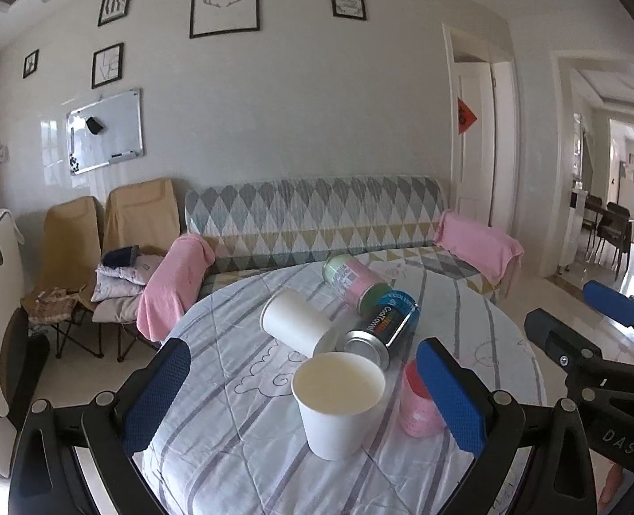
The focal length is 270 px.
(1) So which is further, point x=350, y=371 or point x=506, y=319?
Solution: Point x=506, y=319 is further.
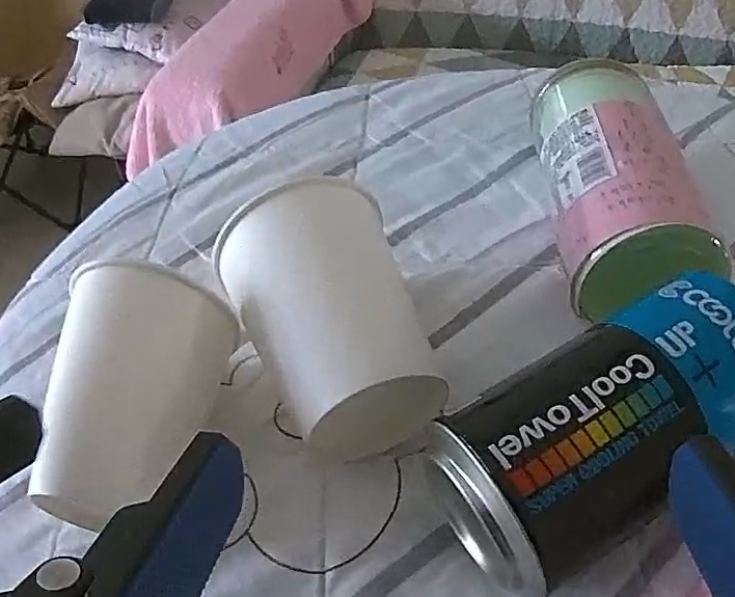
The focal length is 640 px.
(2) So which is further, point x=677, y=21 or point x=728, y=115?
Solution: Point x=677, y=21 is further.
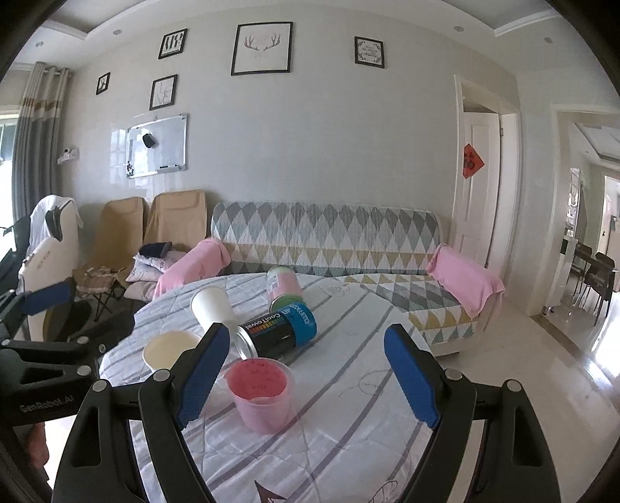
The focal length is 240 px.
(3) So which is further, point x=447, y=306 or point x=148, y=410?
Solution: Point x=447, y=306 is further.
